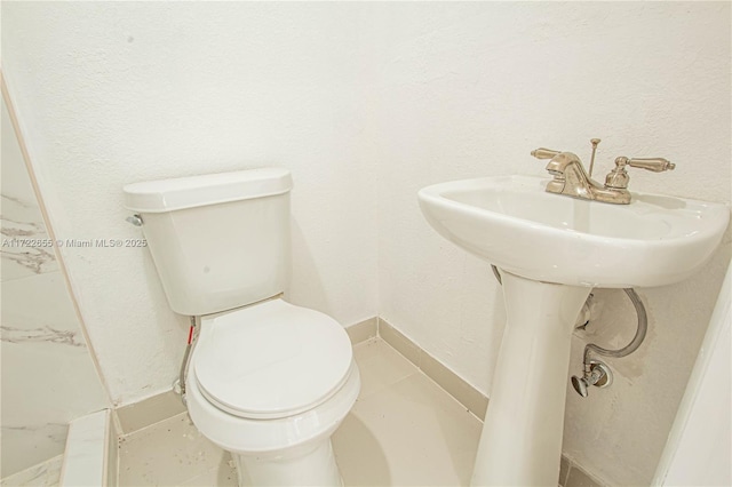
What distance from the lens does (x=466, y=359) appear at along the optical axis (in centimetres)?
116

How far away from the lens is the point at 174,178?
3.25 feet

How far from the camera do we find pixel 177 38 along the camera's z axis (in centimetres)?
93

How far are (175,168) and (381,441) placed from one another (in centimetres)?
97

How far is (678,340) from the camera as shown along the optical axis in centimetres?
68

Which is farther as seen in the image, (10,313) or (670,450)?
(10,313)

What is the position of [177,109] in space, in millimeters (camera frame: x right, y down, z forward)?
(-490, -350, 972)

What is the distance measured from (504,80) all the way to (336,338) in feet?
2.33

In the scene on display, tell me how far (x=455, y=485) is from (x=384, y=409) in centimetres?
31

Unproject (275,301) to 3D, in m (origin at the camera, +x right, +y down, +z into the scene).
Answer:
(-0.25, 0.16, 1.03)

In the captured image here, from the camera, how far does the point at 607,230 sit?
0.66 m

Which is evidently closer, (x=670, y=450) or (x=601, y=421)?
(x=670, y=450)

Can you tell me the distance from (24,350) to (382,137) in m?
1.16

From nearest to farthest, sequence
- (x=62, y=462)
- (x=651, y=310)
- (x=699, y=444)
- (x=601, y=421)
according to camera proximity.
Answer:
(x=699, y=444) → (x=651, y=310) → (x=601, y=421) → (x=62, y=462)

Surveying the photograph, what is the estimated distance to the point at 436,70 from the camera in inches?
39.8

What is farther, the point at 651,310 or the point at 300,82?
the point at 300,82

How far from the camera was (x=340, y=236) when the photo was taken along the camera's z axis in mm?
1356

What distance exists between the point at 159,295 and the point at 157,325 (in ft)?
0.31

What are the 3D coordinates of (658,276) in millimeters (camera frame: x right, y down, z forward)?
(366, 41, 467)

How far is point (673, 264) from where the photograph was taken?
1.51 feet

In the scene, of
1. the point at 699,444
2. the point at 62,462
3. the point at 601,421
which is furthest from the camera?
the point at 62,462

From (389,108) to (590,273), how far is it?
900 millimetres

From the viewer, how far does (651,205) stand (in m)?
0.64
